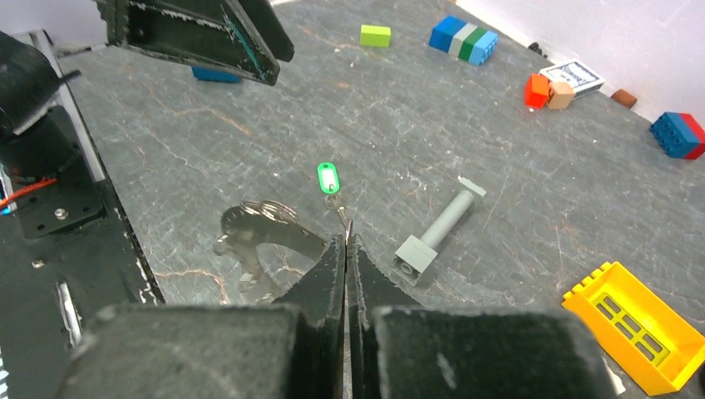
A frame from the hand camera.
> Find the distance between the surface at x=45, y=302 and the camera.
12.4 in
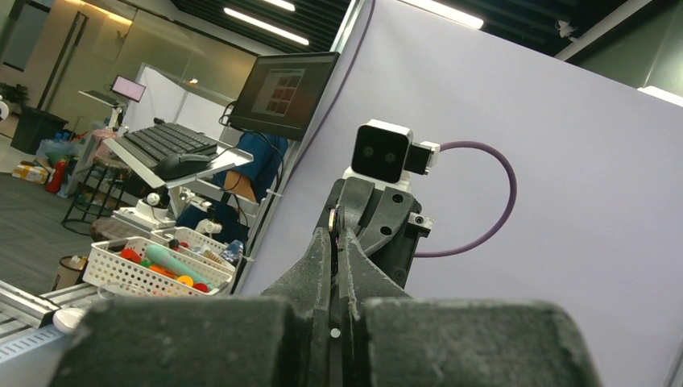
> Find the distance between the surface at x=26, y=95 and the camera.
173.6 in
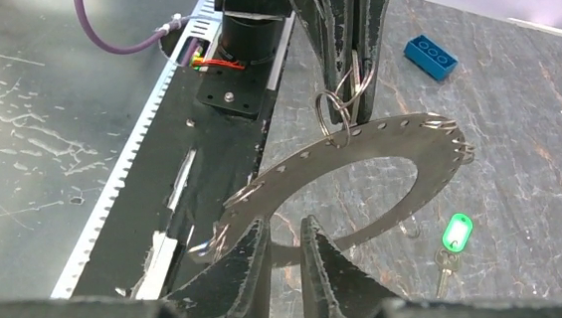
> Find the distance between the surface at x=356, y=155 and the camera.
6.8 in
